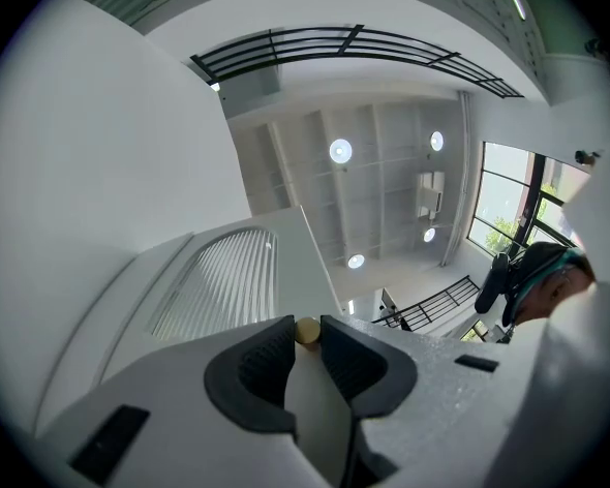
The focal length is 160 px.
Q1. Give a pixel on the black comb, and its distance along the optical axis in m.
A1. No black comb visible

Q2. Please report the distance between the lens and the small brass knob. (Unit: m)
A2. 0.11

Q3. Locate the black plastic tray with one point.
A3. Not in frame

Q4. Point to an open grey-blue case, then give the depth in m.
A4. Not in the image

